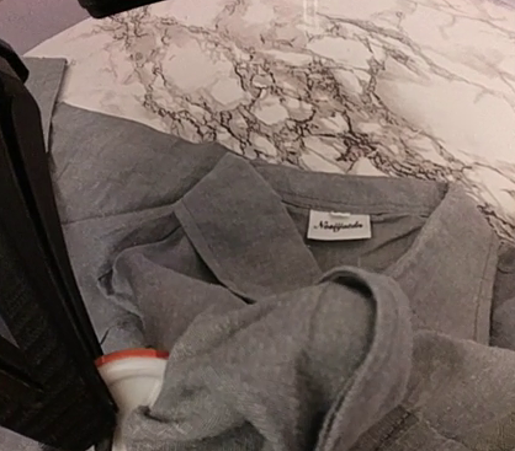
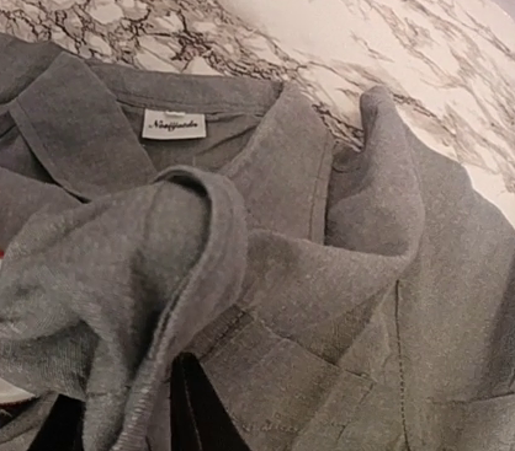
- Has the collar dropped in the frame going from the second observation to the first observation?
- yes
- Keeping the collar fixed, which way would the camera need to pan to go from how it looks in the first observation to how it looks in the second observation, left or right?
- right
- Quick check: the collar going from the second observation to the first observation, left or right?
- right
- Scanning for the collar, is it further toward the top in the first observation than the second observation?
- no
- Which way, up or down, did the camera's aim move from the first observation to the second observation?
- down
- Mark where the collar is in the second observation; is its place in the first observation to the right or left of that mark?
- right
